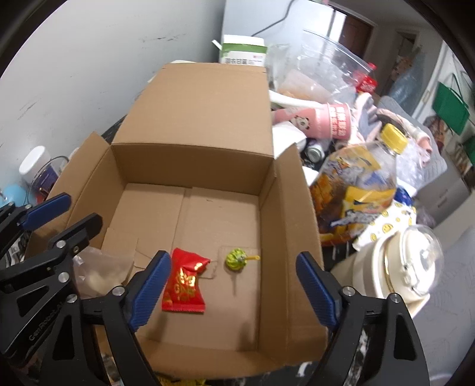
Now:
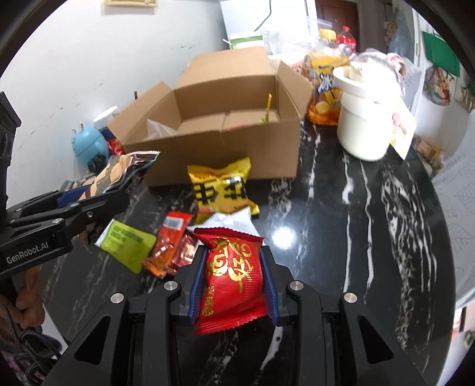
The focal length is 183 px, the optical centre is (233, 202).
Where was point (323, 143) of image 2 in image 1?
hidden
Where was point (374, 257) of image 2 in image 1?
out of view
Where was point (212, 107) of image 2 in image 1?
[168, 176]
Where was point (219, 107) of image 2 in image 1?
[177, 179]
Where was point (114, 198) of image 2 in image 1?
moved
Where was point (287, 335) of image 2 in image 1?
out of view
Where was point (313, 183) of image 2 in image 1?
hidden
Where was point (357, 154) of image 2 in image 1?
hidden
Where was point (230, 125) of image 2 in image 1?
[188, 228]
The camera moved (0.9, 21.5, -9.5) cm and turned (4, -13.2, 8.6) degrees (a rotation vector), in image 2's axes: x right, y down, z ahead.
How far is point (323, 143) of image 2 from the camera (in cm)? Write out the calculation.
In image 1: hidden, so can't triangulate
Depth ~ 27.9 cm
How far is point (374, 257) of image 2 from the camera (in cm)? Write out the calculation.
In image 1: out of view, so can't triangulate
Depth ~ 15.0 cm
